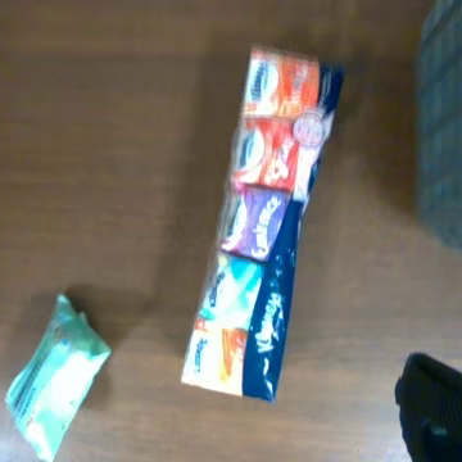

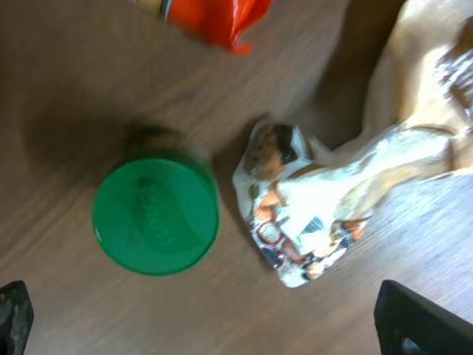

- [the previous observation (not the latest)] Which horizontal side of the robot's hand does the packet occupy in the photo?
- left
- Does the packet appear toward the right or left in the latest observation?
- right
